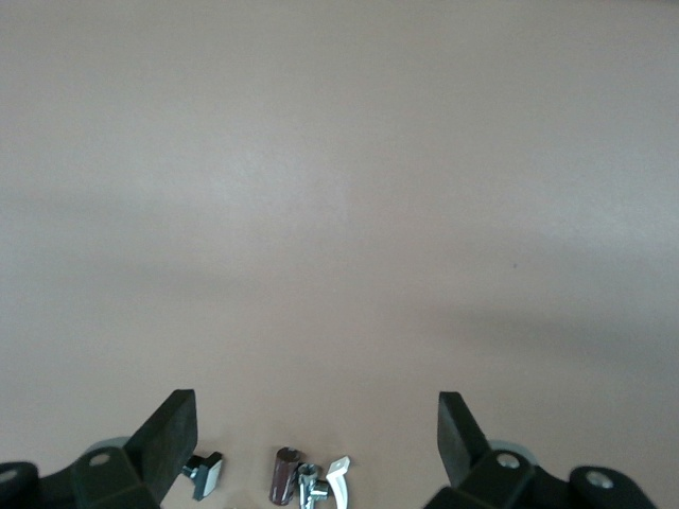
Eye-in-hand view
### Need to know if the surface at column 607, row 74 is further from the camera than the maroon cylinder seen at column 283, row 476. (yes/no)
no

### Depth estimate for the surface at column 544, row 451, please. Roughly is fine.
474 mm

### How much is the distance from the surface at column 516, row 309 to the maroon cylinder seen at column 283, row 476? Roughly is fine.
342 mm

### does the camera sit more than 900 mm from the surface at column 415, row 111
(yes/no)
no

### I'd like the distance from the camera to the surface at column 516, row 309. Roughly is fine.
462 mm

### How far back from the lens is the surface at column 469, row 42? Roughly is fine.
439 mm

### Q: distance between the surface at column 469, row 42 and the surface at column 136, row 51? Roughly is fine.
389 mm

